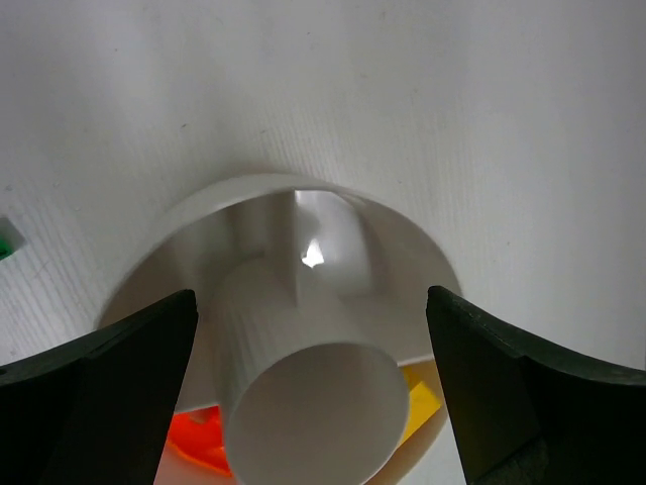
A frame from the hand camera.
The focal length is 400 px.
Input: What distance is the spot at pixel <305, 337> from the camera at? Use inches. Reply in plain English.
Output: Roughly 4.7 in.
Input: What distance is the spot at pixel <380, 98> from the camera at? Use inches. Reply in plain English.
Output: Roughly 9.0 in.
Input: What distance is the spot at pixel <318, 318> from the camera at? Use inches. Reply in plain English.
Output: Roughly 5.2 in.
